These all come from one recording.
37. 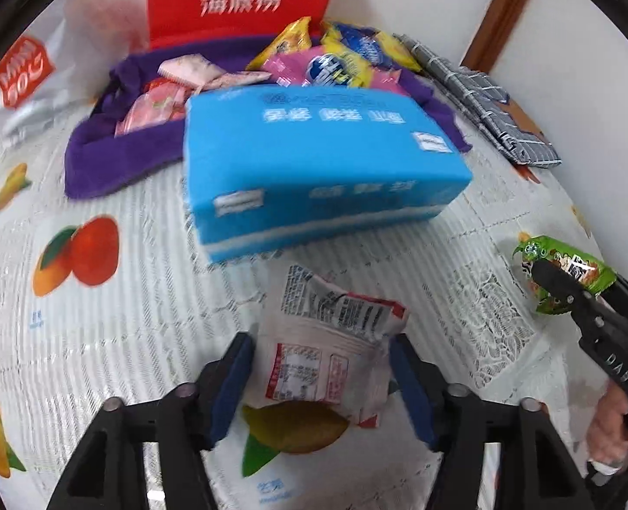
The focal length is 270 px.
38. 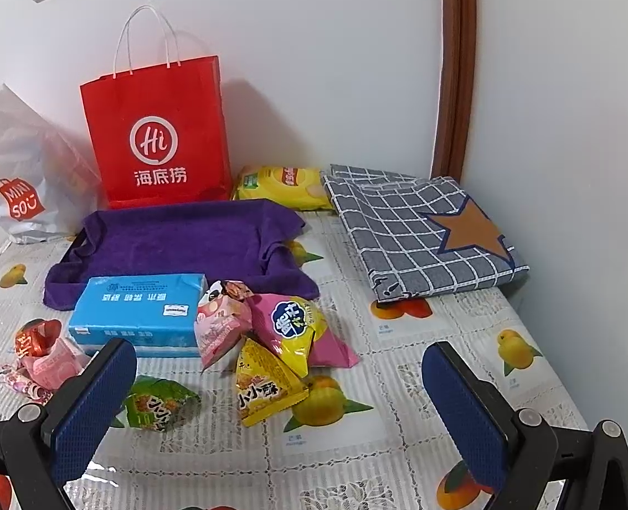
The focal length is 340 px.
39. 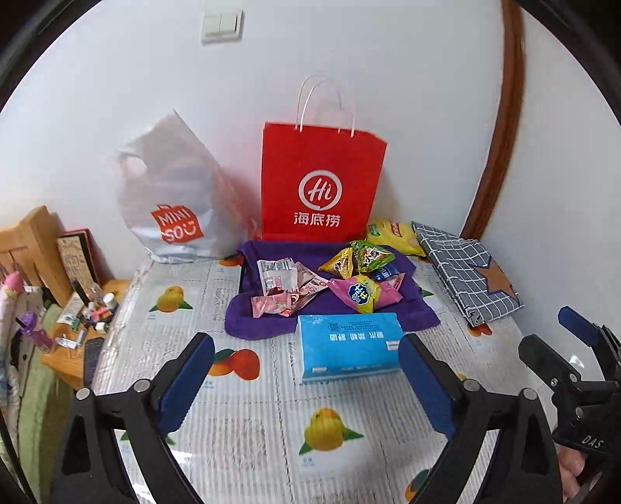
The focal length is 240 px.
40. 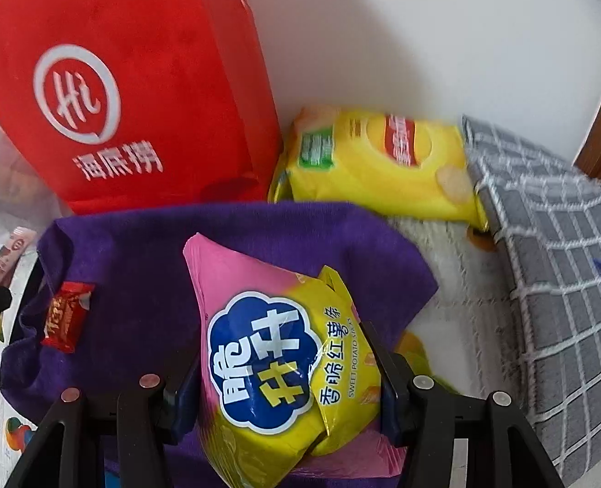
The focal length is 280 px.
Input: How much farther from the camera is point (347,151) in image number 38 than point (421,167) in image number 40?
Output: 47.9 cm
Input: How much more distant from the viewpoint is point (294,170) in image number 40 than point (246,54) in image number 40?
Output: 5.5 cm
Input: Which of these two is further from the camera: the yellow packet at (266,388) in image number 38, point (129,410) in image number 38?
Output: the yellow packet at (266,388) in image number 38
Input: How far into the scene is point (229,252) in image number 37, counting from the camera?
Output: 12.9 cm
